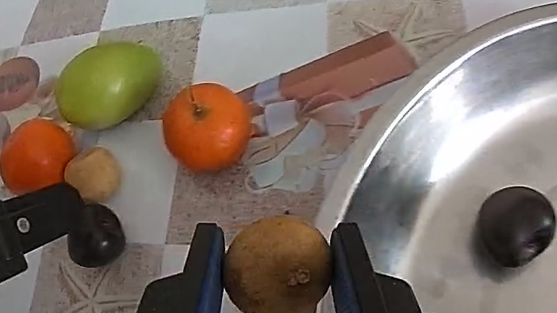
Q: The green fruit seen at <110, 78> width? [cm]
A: That'd be about 5.3 centimeters.
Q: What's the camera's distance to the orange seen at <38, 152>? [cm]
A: Depth: 20.6 centimeters.
